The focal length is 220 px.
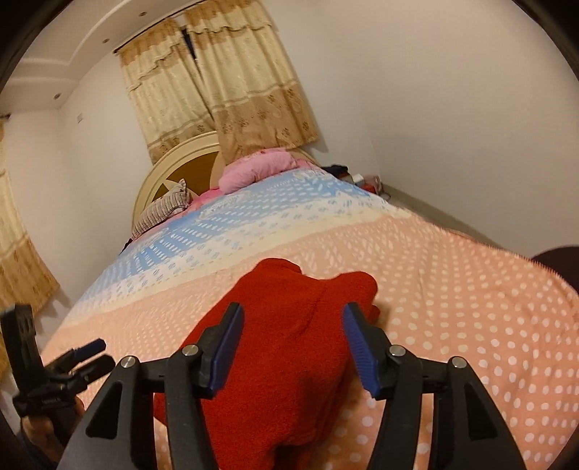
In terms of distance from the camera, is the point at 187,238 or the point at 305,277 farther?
the point at 187,238

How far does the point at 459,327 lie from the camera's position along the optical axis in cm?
18.4

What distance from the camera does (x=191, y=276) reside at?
21.60 inches

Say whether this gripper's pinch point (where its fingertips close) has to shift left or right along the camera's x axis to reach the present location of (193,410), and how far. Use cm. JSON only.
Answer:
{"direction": "left", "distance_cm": 2.9}

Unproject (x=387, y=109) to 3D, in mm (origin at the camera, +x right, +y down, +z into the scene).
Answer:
(719, -1056, 1336)

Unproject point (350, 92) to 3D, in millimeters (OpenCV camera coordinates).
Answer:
(540, -1432, 1637)

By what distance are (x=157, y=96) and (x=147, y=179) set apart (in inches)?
31.88

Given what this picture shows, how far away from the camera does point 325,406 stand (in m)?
0.142

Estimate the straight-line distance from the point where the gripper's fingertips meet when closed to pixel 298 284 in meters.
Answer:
0.146

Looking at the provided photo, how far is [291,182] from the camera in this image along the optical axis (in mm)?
1058

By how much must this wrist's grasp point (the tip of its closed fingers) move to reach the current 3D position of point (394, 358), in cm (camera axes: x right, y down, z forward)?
(3.7, 0.4, -6.0)

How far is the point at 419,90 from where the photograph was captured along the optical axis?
0.920m

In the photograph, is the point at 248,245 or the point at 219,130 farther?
the point at 219,130

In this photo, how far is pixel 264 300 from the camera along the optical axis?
0.264 m

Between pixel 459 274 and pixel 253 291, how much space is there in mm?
295

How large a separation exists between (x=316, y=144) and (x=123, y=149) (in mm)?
1878

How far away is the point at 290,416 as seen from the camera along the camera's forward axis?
126mm

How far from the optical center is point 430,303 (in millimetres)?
235

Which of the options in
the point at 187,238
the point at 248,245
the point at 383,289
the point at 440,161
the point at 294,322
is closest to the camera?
the point at 294,322

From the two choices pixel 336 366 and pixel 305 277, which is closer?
pixel 336 366

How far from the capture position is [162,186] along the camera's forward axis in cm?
176.6

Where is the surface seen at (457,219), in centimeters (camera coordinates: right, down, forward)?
(108.8, -19.5, 116.2)

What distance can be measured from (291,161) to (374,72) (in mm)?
987

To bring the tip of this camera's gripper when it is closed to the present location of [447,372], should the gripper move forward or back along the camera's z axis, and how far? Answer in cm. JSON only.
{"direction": "back", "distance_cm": 6.9}

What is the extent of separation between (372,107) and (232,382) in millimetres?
1985

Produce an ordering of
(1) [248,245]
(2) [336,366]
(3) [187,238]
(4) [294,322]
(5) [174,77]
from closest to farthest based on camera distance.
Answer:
(2) [336,366], (4) [294,322], (1) [248,245], (3) [187,238], (5) [174,77]

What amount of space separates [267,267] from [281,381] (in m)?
0.204
